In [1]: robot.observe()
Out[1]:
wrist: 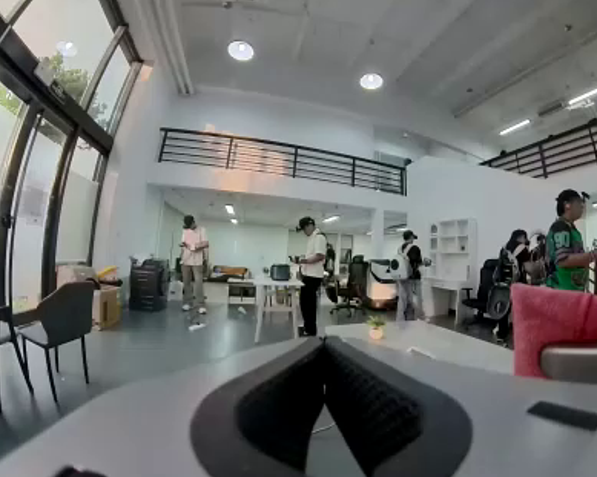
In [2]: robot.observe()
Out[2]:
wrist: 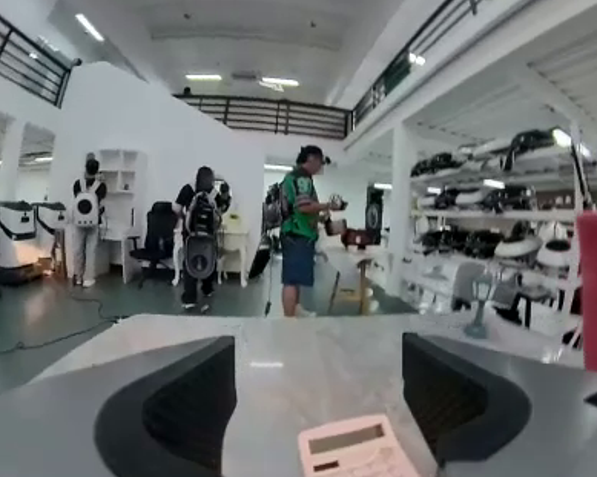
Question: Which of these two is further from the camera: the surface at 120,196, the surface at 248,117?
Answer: the surface at 248,117

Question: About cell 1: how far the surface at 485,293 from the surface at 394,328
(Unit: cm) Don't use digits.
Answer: three hundred thirteen centimetres

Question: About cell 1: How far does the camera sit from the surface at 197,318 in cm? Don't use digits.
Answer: three hundred forty-two centimetres

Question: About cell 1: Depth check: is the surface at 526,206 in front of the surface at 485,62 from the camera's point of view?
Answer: yes

